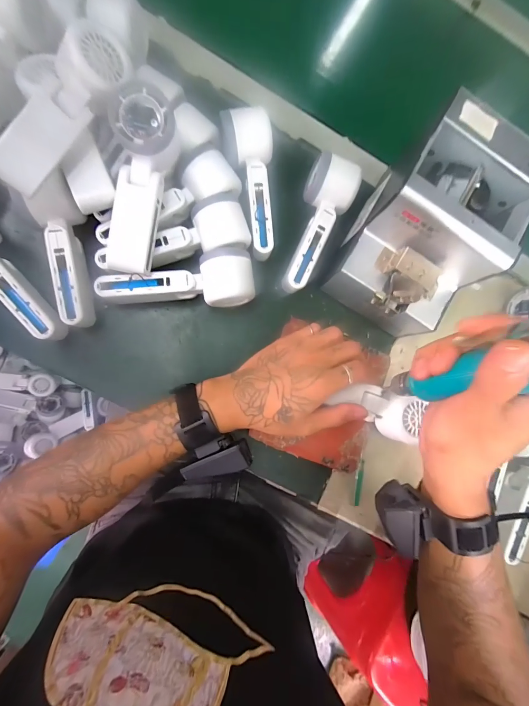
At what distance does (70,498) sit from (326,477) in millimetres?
270

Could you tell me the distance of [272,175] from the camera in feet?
1.289

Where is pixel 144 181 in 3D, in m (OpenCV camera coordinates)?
(-0.119, -0.170, 0.308)

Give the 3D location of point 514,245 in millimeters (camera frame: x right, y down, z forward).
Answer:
(223, -96, 277)

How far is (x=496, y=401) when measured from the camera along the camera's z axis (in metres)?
0.189

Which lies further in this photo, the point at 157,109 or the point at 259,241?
the point at 259,241

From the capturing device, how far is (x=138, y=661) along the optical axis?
0.684ft

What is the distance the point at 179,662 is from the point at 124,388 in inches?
10.04

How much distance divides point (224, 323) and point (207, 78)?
30.4cm

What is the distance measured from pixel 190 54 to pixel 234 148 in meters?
0.150

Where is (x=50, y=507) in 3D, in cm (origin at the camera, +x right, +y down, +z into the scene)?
(-18.2, 13.1, 26.4)

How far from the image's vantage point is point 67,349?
346mm

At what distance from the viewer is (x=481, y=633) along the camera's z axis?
0.839 feet

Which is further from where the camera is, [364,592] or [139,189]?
[364,592]

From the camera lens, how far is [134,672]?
0.200m

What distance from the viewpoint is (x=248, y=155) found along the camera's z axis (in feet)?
1.163

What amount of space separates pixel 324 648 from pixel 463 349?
4.152ft

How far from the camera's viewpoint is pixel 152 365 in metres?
0.372

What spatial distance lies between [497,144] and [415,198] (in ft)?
0.315

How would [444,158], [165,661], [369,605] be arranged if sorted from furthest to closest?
1. [369,605]
2. [444,158]
3. [165,661]

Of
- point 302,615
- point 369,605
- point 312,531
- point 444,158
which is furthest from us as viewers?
point 369,605

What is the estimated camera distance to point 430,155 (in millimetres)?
310

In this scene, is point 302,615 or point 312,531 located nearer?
point 302,615
